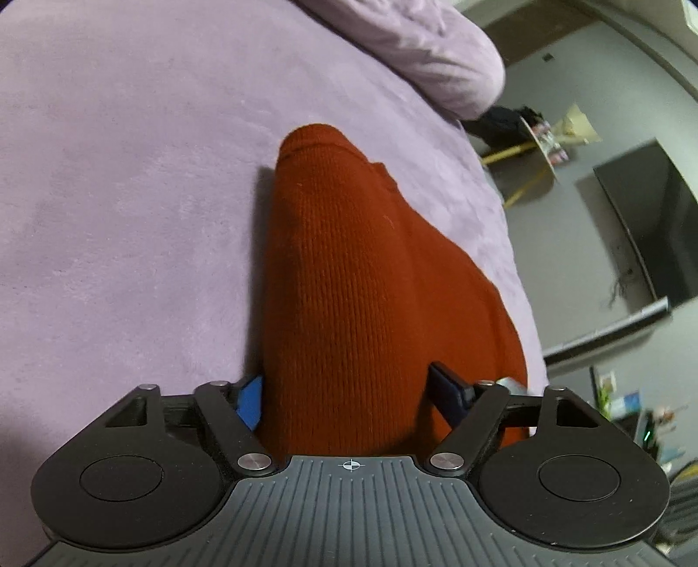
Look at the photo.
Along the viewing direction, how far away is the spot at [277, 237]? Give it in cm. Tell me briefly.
Close to 13.7 cm.
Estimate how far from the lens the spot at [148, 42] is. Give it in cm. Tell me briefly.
Roughly 14.5 cm.
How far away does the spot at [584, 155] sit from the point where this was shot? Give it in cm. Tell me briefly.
Somewhere near 156.3 cm.
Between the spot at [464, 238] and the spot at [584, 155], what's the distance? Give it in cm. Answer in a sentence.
I get 198.9 cm.
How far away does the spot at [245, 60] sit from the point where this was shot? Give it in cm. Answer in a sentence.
The depth is 21.2 cm.
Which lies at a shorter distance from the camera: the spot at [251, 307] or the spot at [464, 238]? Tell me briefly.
the spot at [251, 307]
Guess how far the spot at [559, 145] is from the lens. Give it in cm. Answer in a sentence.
I'd estimate 146.6 cm.
